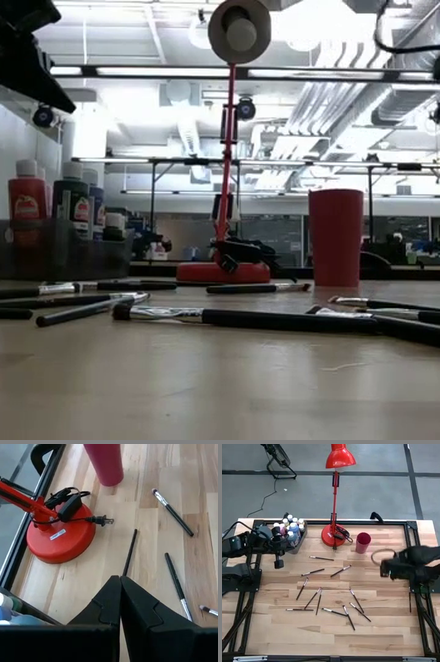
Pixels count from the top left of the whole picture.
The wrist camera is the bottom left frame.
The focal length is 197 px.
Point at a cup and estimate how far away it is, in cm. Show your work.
Pixel: (105, 463)
Edges: (93, 465), (121, 462)
Size in pixels = √((121 - 93)² + (465 - 462)²) = 28 px
Actual size ≈ 6.0 cm
Depth = focal length × actual size / size in pixels = 197 × 6.0 / 28 = 42.2 cm
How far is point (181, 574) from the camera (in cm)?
30.9
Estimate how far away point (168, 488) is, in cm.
40.3
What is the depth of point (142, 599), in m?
0.08
